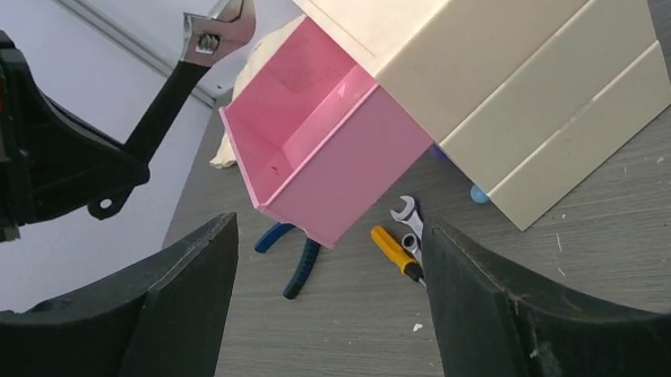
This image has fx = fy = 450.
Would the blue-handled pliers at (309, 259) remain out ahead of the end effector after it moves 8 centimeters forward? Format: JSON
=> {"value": true}
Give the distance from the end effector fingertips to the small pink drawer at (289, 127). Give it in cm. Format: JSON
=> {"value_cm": 28.6}
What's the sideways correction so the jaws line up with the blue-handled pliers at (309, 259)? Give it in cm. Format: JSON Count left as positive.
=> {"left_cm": 3.0}
